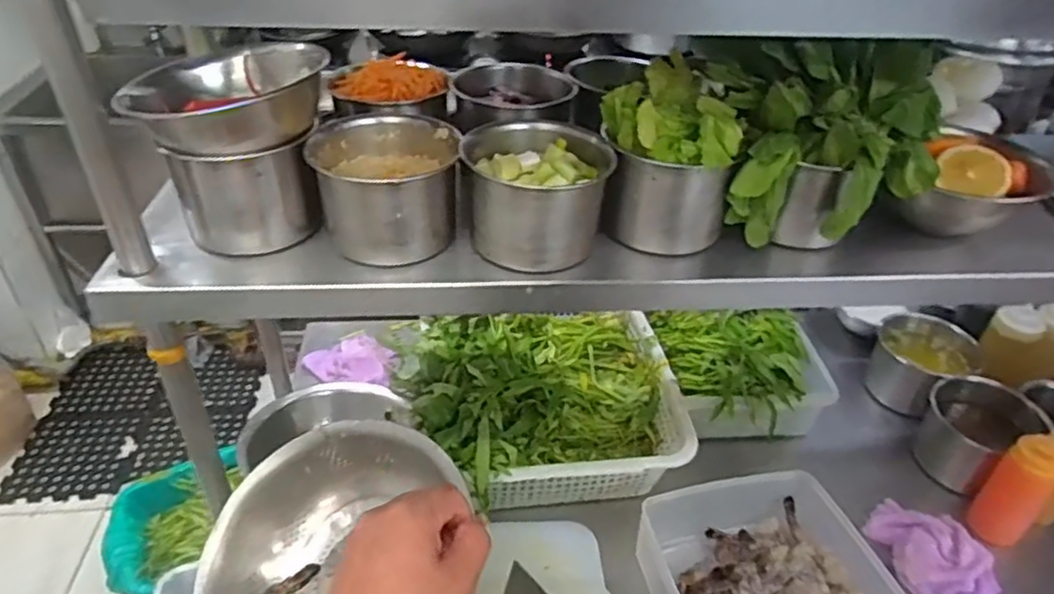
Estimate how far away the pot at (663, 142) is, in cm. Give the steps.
Edges: (673, 51), (671, 256)
Physical size ≈ 17.5 cm
Size in the image = √((673 − 671)² + (256 − 51)²) = 205 px
Focal length ≈ 680 px
Distance = focal length × physical size ÷ size in the image = 680 × 17.5 ÷ 205 = 58.0 cm
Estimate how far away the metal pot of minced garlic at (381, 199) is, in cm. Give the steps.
Edges: (303, 154), (459, 154)
Physical size ≈ 13.3 cm
Size in the image = 459 − 303 = 156 px
Distance = focal length × physical size ÷ size in the image = 680 × 13.3 ÷ 156 = 58.0 cm
